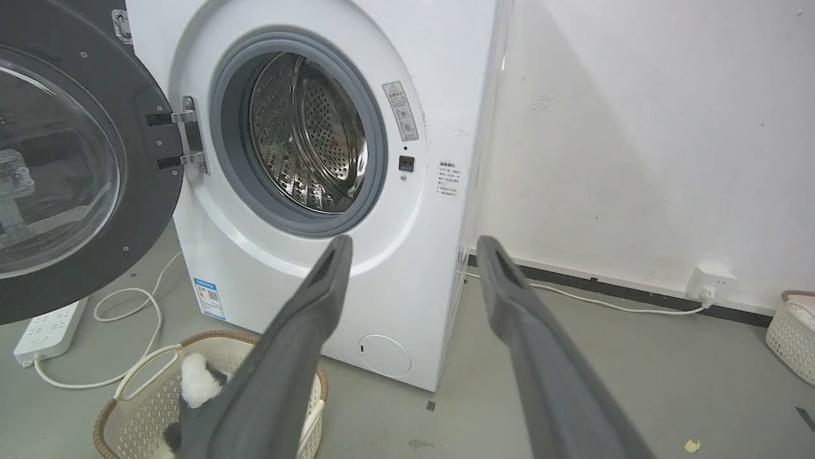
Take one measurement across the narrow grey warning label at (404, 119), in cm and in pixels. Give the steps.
Physical size: about 7.9 cm
Endpoints: (391, 83), (412, 140)
Size in the image = sqrt((412 - 391)^2 + (140 - 83)^2) = 61 px
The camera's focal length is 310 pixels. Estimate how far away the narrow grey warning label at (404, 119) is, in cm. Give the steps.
Depth = focal length * physical size / size in the image = 310 * 7.9 / 61 = 40.1 cm
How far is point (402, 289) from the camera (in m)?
0.529
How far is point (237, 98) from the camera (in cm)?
54.9
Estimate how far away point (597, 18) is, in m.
0.700
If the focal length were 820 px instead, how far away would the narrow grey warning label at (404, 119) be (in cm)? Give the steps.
Depth = focal length * physical size / size in the image = 820 * 7.9 / 61 = 106.2 cm
